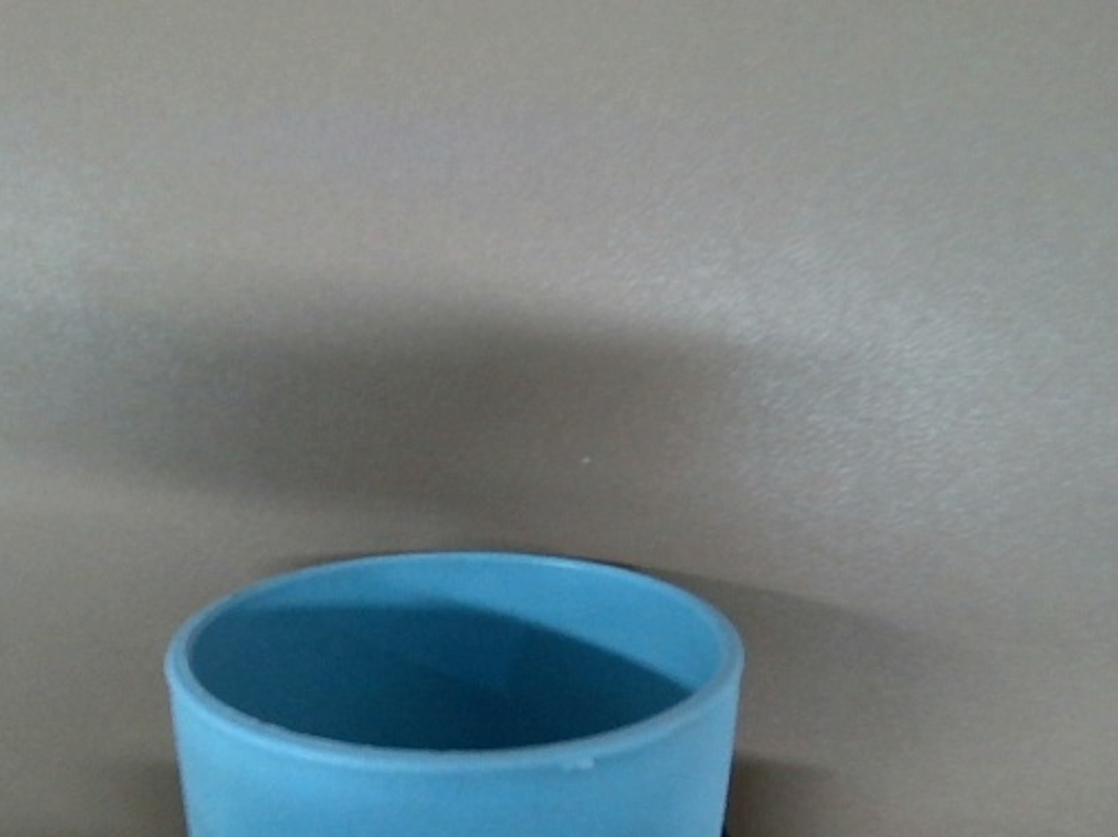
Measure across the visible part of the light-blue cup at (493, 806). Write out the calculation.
Actual size ≈ 6.8 cm
Opposite edges: (186, 806), (723, 806)
Size in the image = 723 - 186 = 537 px
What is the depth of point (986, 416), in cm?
14.1
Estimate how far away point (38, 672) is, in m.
0.165
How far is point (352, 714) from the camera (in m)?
0.148
